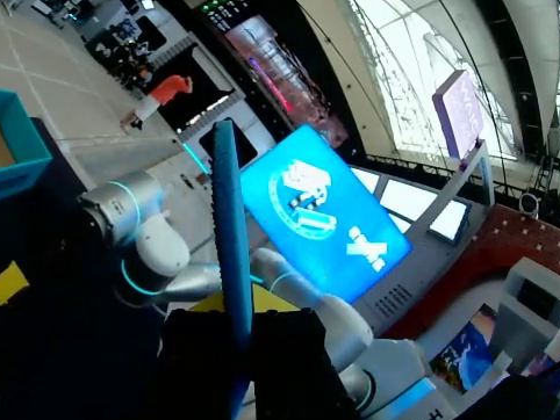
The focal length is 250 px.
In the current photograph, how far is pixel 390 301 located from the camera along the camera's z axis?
2.42m

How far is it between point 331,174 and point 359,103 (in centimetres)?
565.1

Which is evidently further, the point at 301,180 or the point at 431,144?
the point at 431,144

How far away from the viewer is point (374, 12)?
427.2cm

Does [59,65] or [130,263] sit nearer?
[130,263]

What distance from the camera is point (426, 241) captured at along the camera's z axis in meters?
2.58

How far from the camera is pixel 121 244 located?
12.74 inches

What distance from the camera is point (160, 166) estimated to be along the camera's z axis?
4624 mm

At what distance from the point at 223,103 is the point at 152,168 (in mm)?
3671

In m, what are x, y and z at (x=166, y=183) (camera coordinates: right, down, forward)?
(-2.150, -0.482, 4.320)

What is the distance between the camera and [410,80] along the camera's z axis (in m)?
4.74

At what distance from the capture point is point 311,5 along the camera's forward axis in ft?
15.42

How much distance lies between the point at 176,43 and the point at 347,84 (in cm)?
521.1

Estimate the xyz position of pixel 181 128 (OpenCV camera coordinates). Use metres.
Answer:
(-3.087, -2.598, 7.060)

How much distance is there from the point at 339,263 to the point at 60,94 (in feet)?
12.66

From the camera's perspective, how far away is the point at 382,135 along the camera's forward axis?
5992mm

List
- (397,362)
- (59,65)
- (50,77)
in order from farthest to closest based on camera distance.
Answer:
(59,65), (50,77), (397,362)

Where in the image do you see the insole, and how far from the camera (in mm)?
[229, 233], 74 mm
